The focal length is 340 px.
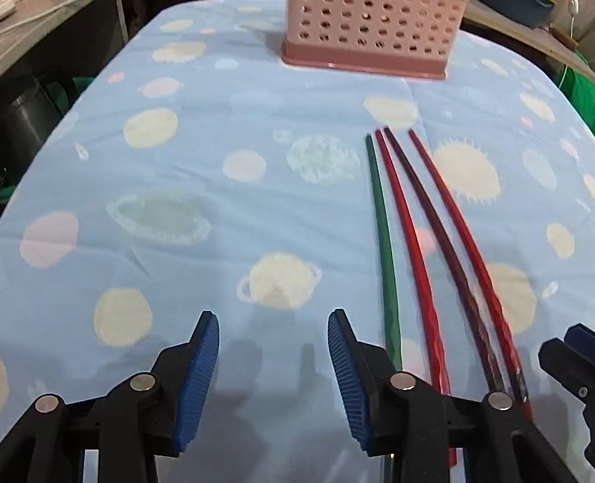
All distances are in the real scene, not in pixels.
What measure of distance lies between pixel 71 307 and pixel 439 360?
20.5 cm

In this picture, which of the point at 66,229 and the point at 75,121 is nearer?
the point at 66,229

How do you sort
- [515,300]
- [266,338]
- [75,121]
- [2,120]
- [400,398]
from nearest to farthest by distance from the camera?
[400,398] → [266,338] → [515,300] → [75,121] → [2,120]

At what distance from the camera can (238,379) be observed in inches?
5.89

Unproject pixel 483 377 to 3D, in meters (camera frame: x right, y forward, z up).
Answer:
(0.107, 0.158, -0.077)

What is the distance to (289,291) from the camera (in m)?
0.177

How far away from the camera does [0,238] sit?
0.558 feet

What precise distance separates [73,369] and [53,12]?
414 millimetres

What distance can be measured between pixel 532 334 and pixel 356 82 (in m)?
0.261

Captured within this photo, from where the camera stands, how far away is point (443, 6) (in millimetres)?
247

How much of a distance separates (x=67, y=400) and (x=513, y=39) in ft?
2.770

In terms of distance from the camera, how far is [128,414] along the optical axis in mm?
57

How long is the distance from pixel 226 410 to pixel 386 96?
28.4cm

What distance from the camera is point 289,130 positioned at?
0.806ft

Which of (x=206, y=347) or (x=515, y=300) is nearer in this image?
(x=206, y=347)

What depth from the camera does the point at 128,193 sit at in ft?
0.659

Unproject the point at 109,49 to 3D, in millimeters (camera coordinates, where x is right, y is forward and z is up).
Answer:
(-379, 522, 393)

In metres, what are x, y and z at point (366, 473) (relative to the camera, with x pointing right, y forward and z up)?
(0.035, 0.130, -0.111)

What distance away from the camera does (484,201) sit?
0.226m

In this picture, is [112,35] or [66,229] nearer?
[66,229]

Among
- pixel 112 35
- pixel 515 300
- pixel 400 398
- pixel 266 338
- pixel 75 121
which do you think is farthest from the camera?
pixel 112 35

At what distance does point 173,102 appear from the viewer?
256mm

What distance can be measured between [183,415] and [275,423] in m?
0.092
